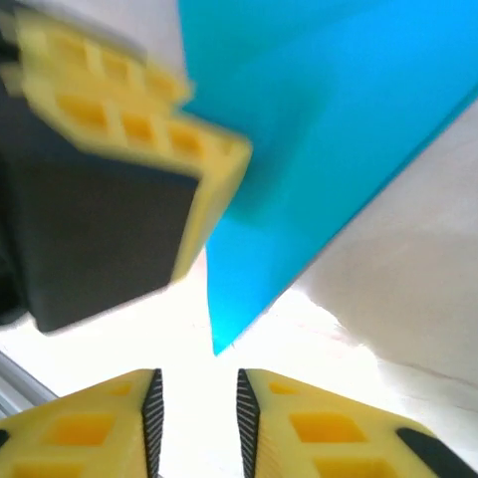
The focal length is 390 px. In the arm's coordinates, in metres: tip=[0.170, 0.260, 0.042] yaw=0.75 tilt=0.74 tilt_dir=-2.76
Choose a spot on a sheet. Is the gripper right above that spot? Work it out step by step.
Sheet: at (298, 179)
Spot straight below the gripper: (275, 335)
Gap right in the picture: about 0.006 m
Gap up in the picture: about 0.048 m
Picture right, in the arm's axes = (cos(yaw), sin(yaw)) = (cos(0.75), sin(0.75)) = (0.732, 0.682)
Picture up, in the arm's axes = (-sin(yaw), cos(yaw)) = (-0.682, 0.732)
Move = gap right * picture right + gap up * picture up = 0.006 * (0.732, 0.682) + 0.048 * (-0.682, 0.732) = (-0.028, 0.039) m
Goal = tip + move = (0.170, 0.260) + (-0.028, 0.039) = (0.142, 0.299) m
Distance to move = sqrt((-0.028)^2 + 0.039^2) = 0.048 m
Lined up (within 0.02 m)? 0.048 >= 0.02, so no
